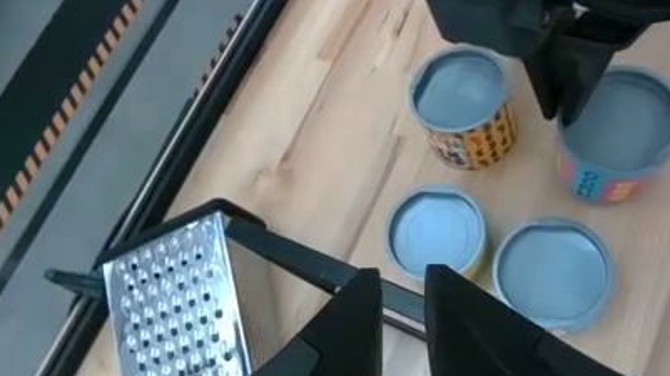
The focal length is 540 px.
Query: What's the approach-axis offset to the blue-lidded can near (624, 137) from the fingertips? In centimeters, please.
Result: 19.9 cm
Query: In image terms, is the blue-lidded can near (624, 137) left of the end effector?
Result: No
